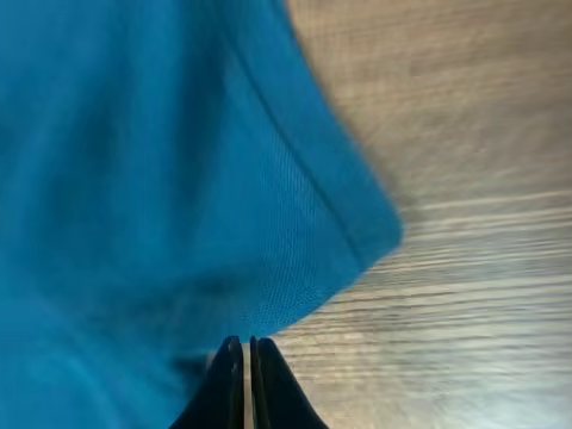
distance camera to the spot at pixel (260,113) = 138 mm.
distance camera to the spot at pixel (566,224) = 136 mm.
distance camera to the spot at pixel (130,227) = 141 mm.
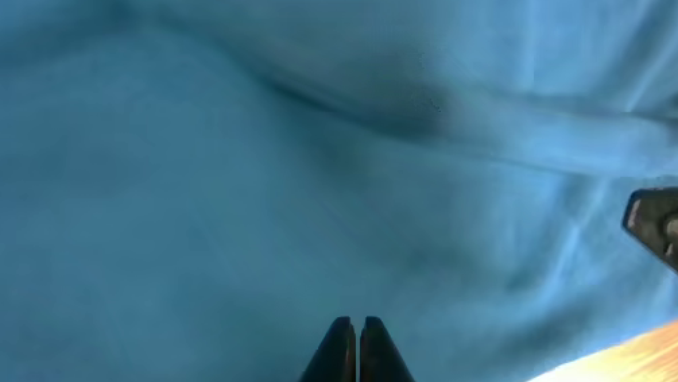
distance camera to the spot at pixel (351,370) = 73 mm.
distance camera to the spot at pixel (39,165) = 118 mm.
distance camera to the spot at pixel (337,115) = 157 mm.
